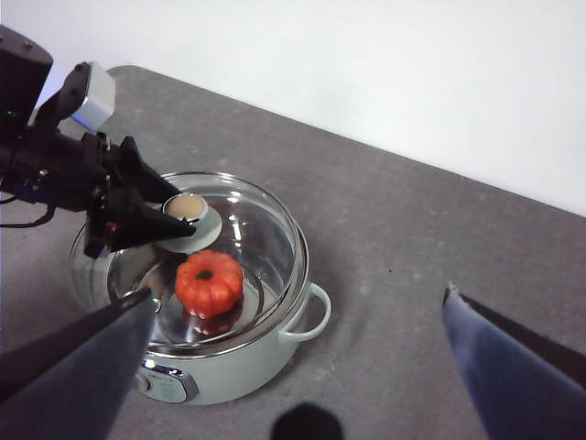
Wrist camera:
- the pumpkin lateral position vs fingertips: 10.3 centimetres left
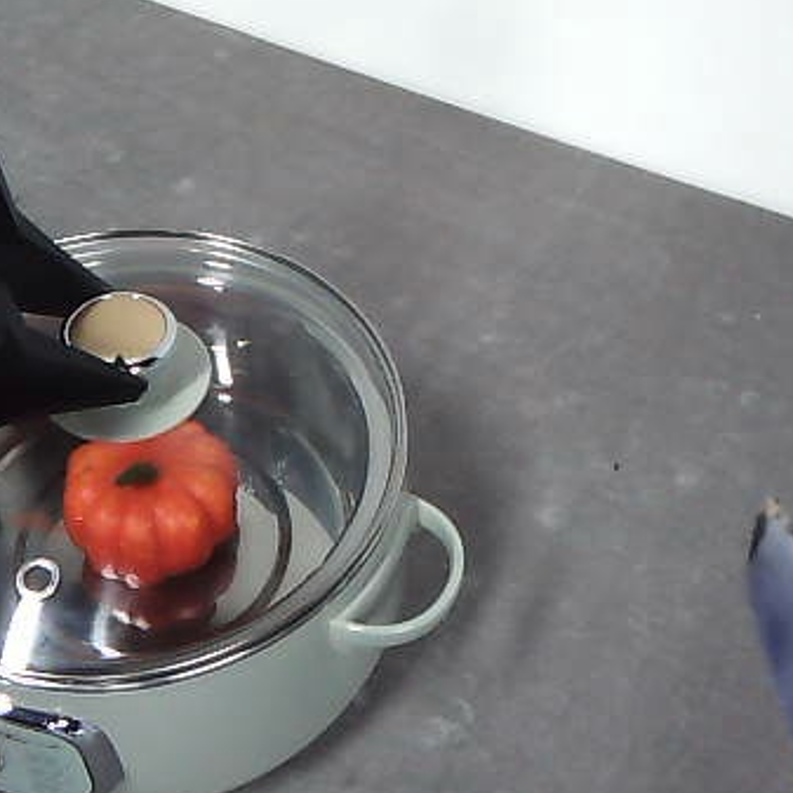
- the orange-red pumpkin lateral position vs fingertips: 10.3 centimetres left
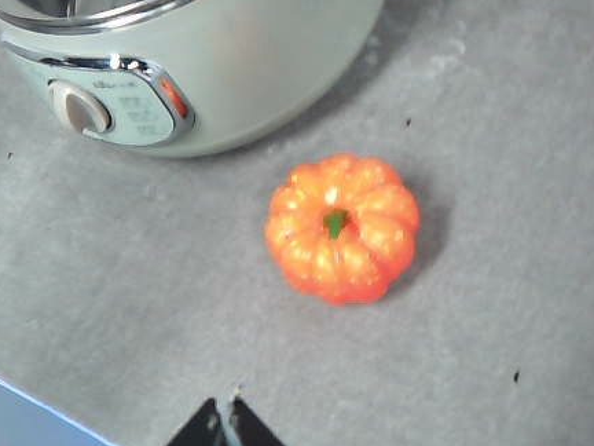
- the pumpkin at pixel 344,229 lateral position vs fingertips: 6.3 centimetres right
